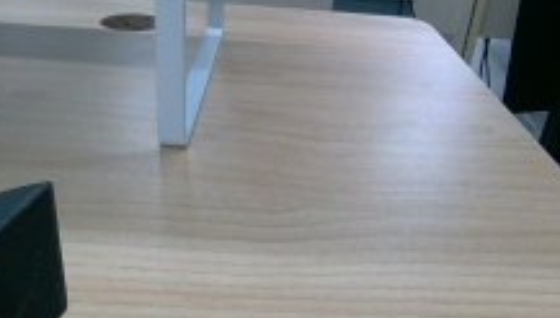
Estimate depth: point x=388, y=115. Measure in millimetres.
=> roughly 383mm
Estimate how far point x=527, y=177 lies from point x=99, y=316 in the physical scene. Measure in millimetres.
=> roughly 241mm
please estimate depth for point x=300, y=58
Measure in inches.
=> roughly 18.8in
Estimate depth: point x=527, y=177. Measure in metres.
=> roughly 0.317m
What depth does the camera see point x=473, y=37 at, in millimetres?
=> roughly 1526mm
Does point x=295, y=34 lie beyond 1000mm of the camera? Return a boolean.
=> false
